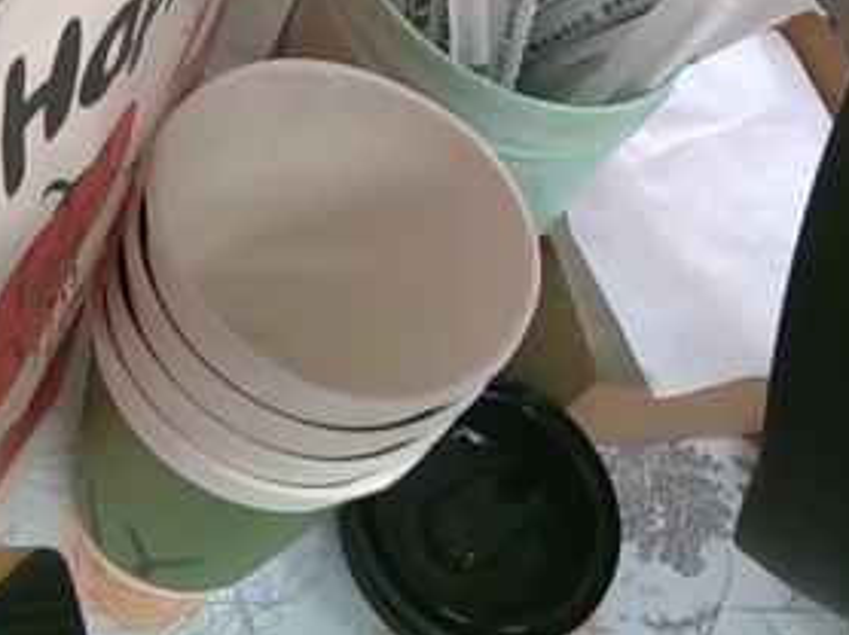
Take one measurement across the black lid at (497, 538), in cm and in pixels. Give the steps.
Real size ≈ 8.7 cm
Edges: (389, 628), (596, 457)
Apparent size = √((596 - 389)² + (628 - 457)²) = 268 px
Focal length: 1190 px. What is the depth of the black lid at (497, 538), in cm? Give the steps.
Distance = focal length × real size / apparent size = 1190 × 8.7 / 268 = 38.6 cm
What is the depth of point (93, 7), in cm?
12.5
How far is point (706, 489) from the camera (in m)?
0.456
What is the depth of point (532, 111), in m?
0.304
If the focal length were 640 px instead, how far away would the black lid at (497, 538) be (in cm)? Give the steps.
Distance = focal length × real size / apparent size = 640 × 8.7 / 268 = 20.8 cm
